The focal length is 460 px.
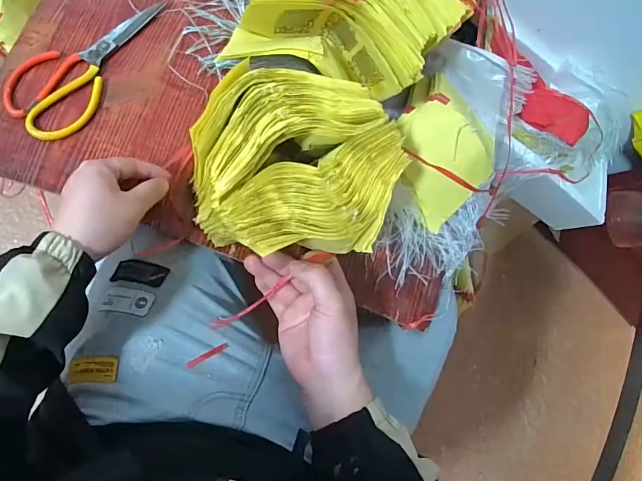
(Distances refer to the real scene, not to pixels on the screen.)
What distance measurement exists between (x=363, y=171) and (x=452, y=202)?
20.5cm

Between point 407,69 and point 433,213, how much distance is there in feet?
0.626

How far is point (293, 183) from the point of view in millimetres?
388

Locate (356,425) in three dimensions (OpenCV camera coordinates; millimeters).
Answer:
(38, 165, 392)

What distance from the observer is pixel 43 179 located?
16.52 inches

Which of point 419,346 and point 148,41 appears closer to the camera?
point 148,41

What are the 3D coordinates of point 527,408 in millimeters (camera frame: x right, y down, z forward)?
(625, 440, 1164)

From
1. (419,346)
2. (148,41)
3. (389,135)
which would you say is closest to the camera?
(389,135)

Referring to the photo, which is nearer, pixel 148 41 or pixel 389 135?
pixel 389 135

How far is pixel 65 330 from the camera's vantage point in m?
0.312

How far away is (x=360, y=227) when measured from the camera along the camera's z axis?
0.413 metres

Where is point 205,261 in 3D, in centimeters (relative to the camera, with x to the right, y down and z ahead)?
(-12.7, 2.2, 48.8)

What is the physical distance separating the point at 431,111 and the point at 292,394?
36.8 centimetres

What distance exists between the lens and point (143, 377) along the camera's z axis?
40.5 centimetres

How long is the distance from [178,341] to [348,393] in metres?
0.180

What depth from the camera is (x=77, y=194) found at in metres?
0.345

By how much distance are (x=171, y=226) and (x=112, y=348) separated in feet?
0.471

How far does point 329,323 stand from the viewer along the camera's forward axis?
40.3 cm

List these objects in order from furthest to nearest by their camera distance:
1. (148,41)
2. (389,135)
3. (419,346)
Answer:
(419,346) > (148,41) > (389,135)

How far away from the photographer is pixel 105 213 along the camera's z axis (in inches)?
13.62

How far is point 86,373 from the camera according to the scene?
397 millimetres

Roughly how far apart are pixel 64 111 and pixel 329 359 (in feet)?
1.257

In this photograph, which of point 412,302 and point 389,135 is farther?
point 412,302
